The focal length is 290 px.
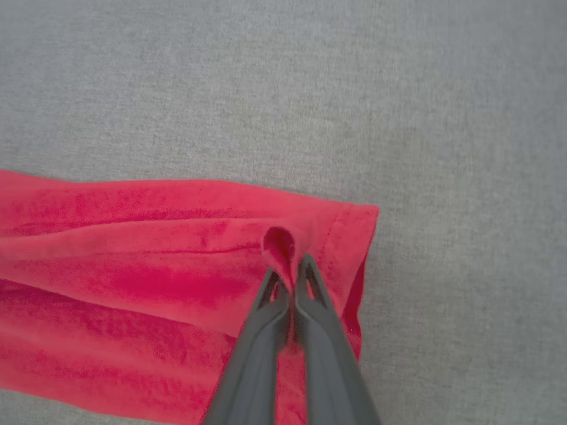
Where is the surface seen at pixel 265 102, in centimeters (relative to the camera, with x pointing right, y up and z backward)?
(-1.1, 6.9, -18.2)

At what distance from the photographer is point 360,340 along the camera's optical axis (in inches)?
5.64

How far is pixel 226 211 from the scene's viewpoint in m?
0.16

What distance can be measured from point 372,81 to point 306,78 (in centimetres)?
4.1

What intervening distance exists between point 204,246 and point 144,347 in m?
0.06

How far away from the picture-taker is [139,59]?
0.658 feet

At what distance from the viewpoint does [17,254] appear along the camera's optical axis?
0.15 meters

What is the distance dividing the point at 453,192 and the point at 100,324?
0.676 ft

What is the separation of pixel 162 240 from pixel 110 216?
3.7 centimetres

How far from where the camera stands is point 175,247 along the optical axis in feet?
0.50

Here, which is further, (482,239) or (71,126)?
(71,126)

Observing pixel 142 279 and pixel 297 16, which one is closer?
pixel 142 279

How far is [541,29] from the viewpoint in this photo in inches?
7.27

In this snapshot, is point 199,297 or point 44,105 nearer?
point 199,297

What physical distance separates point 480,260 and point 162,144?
0.19 metres

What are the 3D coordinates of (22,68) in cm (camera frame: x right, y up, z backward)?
(-19.9, 10.9, -21.2)

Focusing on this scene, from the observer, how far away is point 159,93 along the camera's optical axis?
0.19m

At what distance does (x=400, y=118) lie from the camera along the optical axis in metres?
0.17

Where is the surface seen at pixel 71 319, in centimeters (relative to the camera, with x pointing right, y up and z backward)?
(-11.6, -5.9, -15.7)

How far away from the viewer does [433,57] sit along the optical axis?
18.2 centimetres

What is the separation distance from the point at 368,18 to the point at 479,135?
0.11 meters
